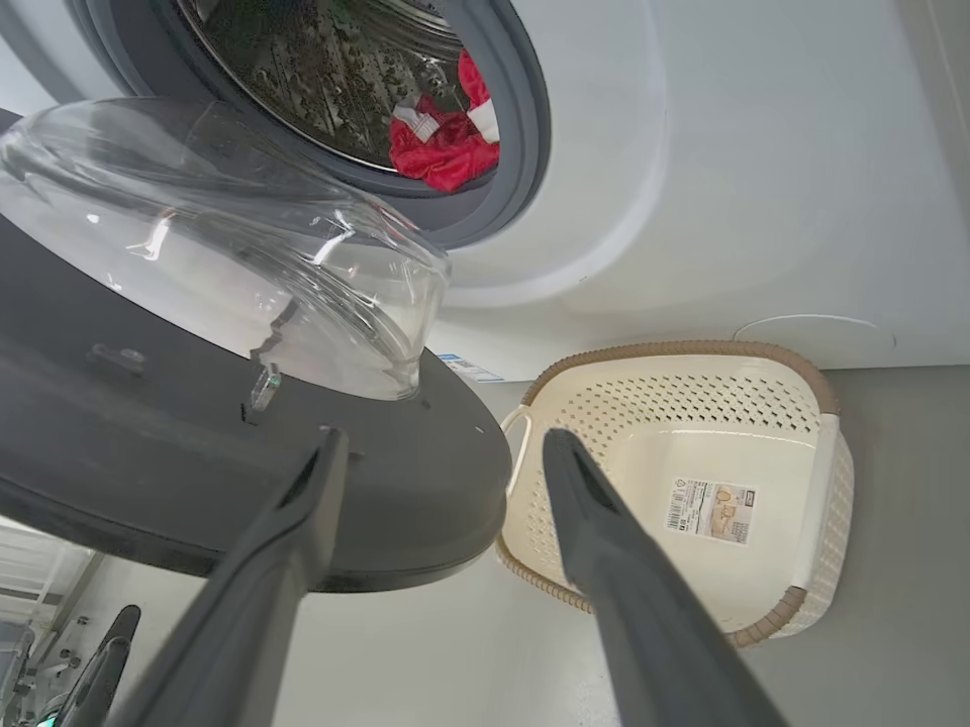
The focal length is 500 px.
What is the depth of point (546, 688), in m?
0.566
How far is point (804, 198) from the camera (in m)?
0.260
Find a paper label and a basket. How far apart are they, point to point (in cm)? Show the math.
Paper label: pixel (709, 508), depth ≈ 50.2 cm
Basket: pixel (700, 417), depth ≈ 51.8 cm
Offset in the image plane ≈ 9.1 cm
Depth offset = 51.8 - 50.2 = 1.6 cm
Distance = √(offset in the image plane² + depth offset²) = √(9.1² + 1.6²) = 9.2 cm
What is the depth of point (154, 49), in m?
0.344
